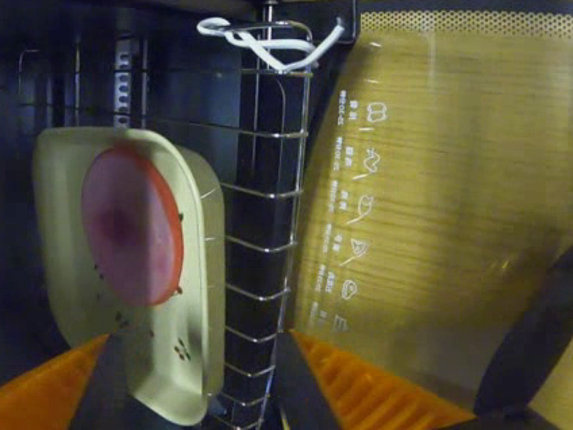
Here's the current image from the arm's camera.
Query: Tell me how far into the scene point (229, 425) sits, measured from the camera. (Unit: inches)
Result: 9.3 in
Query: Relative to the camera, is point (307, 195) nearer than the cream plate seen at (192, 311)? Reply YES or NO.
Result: NO
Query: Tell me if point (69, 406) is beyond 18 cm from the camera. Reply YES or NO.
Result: NO
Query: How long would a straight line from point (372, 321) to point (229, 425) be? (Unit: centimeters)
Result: 10.9 cm
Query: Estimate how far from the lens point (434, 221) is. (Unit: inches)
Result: 7.9 in
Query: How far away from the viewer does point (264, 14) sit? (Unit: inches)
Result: 6.6 in
